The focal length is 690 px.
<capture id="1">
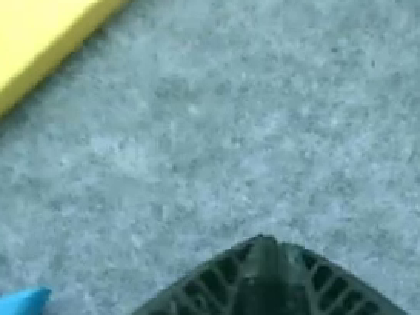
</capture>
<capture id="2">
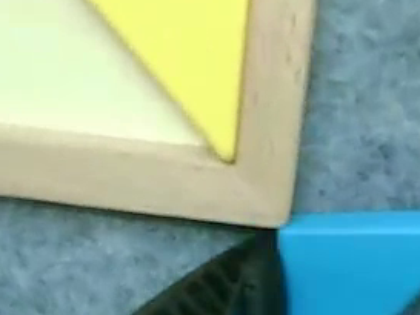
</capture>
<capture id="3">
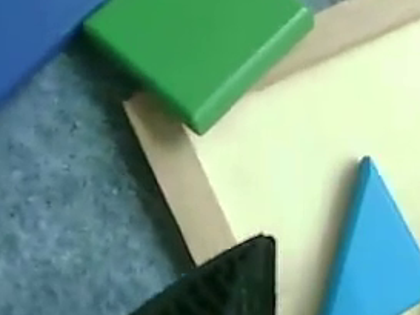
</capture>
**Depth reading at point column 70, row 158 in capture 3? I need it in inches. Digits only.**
6.4

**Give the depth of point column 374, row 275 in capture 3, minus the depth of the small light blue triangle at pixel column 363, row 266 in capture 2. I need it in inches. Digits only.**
1.9

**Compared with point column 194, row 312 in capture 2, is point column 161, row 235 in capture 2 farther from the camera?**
yes

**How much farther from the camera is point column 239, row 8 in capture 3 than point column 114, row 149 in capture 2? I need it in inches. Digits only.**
1.2

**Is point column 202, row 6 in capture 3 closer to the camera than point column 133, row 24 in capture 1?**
yes

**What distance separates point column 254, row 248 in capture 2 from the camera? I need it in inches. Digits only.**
4.4

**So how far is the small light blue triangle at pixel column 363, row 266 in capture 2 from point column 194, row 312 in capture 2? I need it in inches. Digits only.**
1.0

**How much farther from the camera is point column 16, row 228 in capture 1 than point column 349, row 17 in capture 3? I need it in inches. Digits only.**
0.9

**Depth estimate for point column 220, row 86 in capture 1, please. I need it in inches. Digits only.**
6.7

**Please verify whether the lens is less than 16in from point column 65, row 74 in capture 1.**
yes

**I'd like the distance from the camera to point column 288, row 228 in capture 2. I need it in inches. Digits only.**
4.3

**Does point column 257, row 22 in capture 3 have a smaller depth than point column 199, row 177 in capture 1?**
yes

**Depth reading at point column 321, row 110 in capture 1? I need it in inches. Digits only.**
6.5

